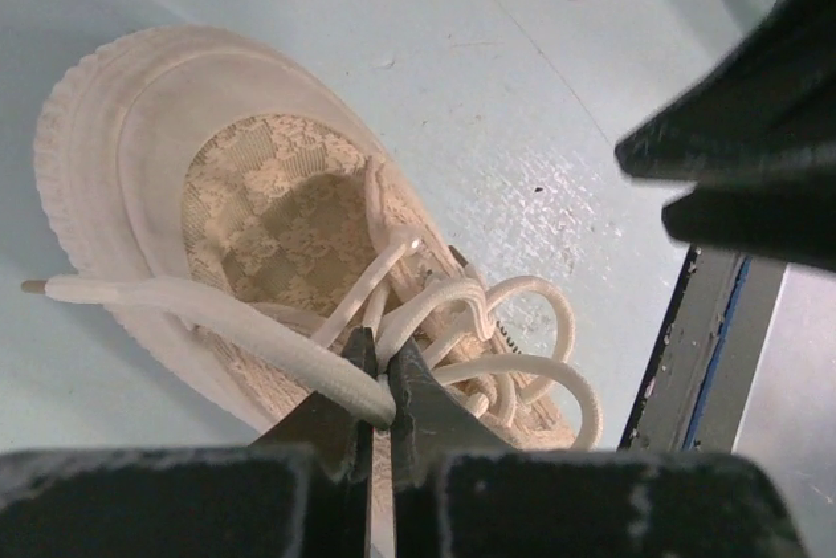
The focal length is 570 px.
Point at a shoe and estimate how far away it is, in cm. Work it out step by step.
Pixel: (244, 227)
Opposite edges: (233, 414), (390, 157)
Apparent span = √((390 - 233)² + (414 - 157)²) = 301 px
True span ≈ 9.1 cm
Distance from the camera = focal length × true span / apparent span = 570 × 9.1 / 301 = 17.2 cm
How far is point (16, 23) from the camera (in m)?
0.160
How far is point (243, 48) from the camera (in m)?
0.151
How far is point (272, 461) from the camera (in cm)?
3.4
